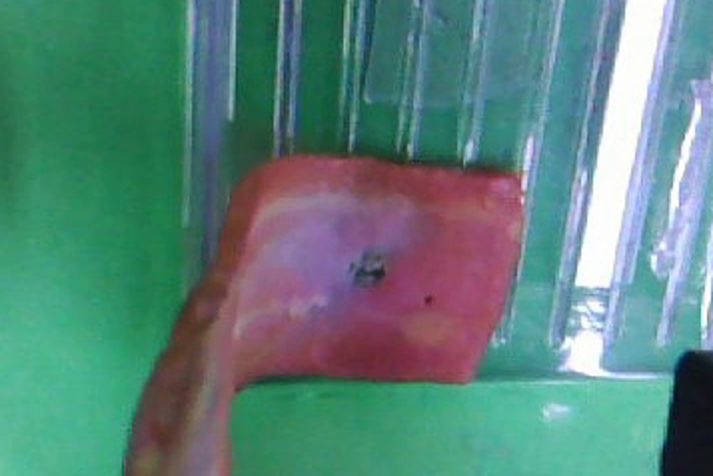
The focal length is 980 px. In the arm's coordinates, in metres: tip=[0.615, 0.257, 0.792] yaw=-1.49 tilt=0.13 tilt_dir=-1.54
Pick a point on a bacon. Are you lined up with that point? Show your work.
Bacon: at (358, 293)
Going straight down, the gripper lands at: (249, 251)
Error right in the image: about 0.020 m
Error up in the image: about -0.012 m
Image right, in the arm's axes = (cos(yaw), sin(yaw)) = (cos(-1.49), sin(-1.49)) = (0.081, -0.997)
Image up, in the arm's axes = (-sin(yaw), cos(yaw)) = (0.997, 0.081)
Move = error right * image right + error up * image up = 0.020 * (0.081, -0.997) + (-0.012) * (0.997, 0.081) = (-0.010, -0.021) m
Goal = tip + move = (0.615, 0.257) + (-0.010, -0.021) = (0.605, 0.236) m
Length of the move = sqrt((-0.010)^2 + (-0.021)^2) = 0.023 m
Lined up (within 0.02 m)? 0.023 >= 0.02, so no
